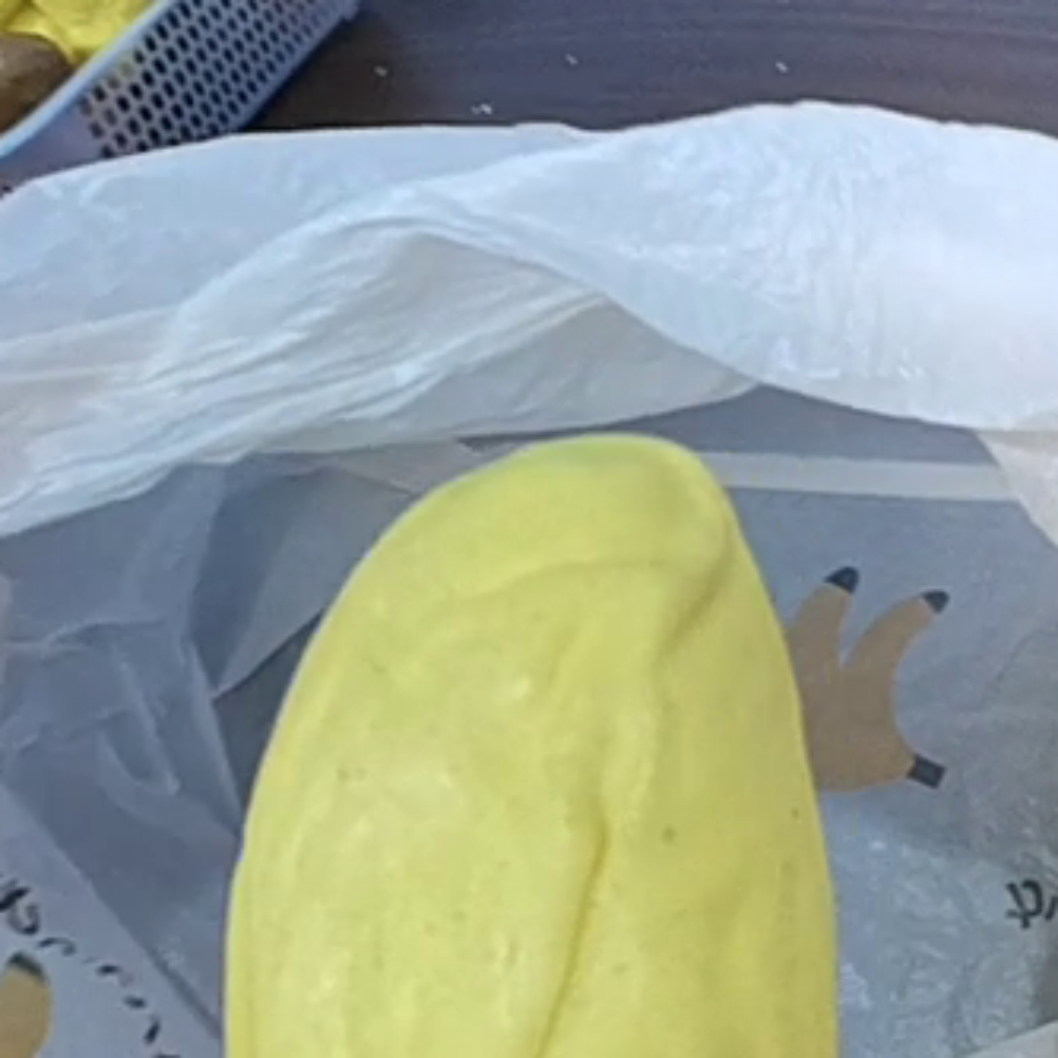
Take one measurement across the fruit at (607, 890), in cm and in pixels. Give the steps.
Actual span ≈ 4.3 cm
Endpoints: (232, 890), (831, 890)
Span in the image = 831 - 232 = 599 px
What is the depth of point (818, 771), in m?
0.227
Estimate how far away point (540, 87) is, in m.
0.460
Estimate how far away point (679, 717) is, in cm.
6.9
